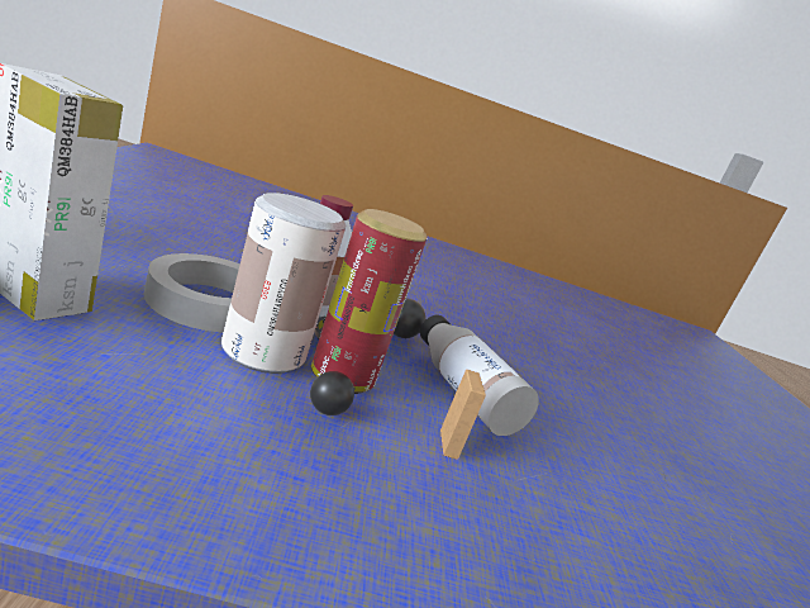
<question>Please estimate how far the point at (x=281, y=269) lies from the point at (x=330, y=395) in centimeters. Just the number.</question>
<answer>9.3</answer>
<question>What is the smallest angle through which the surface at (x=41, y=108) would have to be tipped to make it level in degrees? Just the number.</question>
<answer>90</answer>
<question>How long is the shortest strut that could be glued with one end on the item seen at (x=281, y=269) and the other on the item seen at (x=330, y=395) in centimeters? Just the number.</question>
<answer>3.3</answer>
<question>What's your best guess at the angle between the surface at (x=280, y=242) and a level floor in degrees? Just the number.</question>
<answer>90</answer>
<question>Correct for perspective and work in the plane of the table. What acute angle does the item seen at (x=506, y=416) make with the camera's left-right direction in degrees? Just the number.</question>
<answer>63</answer>
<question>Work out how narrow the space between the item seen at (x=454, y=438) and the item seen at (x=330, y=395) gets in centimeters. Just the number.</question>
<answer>7.1</answer>
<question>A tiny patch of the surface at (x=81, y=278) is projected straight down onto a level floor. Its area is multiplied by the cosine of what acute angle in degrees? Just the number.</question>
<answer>90</answer>
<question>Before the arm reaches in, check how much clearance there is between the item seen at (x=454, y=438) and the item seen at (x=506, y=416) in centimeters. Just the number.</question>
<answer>2.4</answer>
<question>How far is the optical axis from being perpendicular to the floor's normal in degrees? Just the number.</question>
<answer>19</answer>
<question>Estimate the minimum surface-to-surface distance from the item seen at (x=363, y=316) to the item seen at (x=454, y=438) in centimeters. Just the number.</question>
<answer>6.2</answer>
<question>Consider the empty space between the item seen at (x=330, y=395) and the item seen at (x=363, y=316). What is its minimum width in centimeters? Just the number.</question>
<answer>1.2</answer>
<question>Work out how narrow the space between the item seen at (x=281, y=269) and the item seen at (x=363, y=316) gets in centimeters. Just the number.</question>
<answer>0.5</answer>
